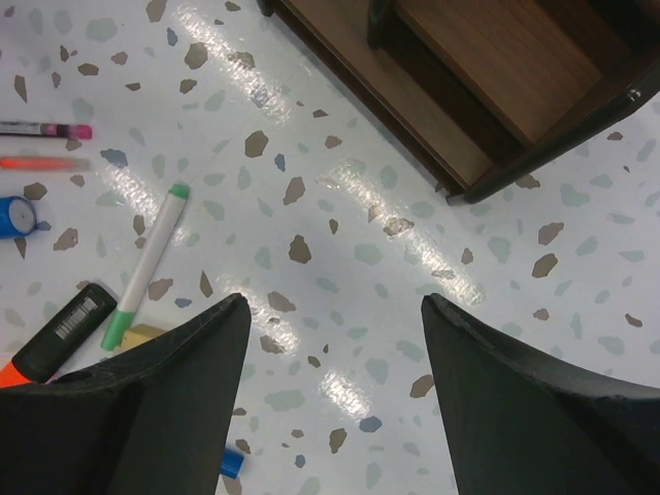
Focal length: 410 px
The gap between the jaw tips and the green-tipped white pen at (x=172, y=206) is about 0.17 m.
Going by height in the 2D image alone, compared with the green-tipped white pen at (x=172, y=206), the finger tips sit lower.
